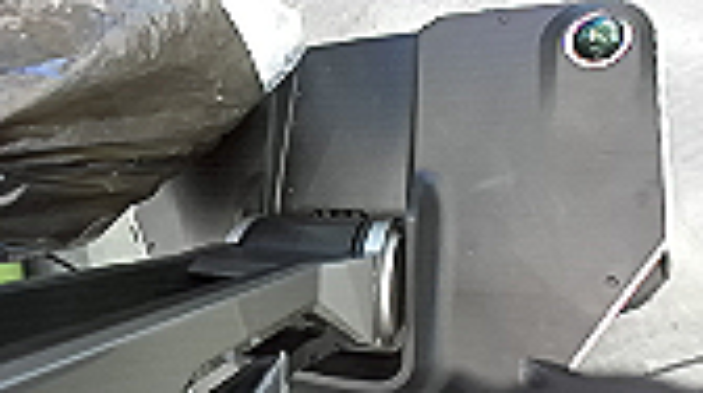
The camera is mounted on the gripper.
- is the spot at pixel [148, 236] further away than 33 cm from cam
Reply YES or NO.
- YES
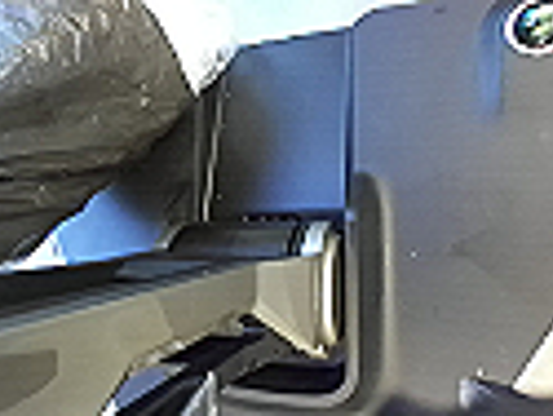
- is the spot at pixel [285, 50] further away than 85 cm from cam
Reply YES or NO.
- NO
